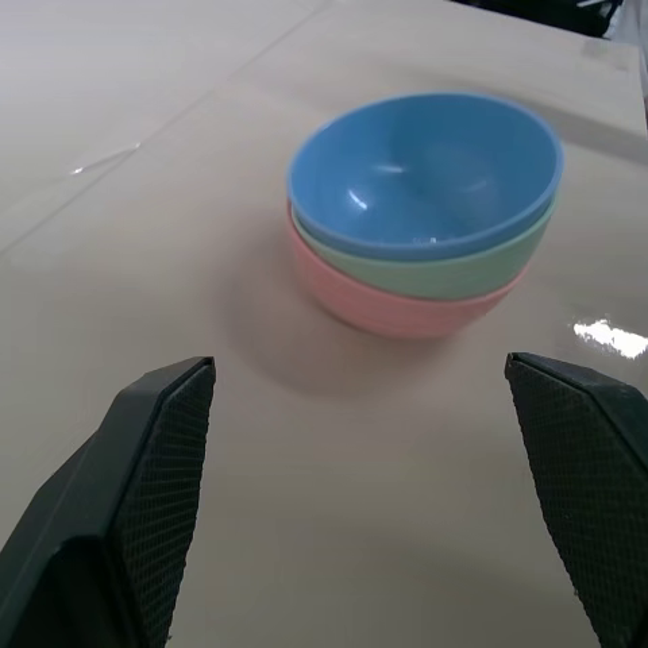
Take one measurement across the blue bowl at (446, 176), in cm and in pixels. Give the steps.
Actual size ~ 12.8 cm
Opposite edges: (288, 176), (560, 176)
Size in the image = 560 - 288 = 272 px
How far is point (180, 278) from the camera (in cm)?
31.3
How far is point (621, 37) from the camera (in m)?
0.961
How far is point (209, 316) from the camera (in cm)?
29.4
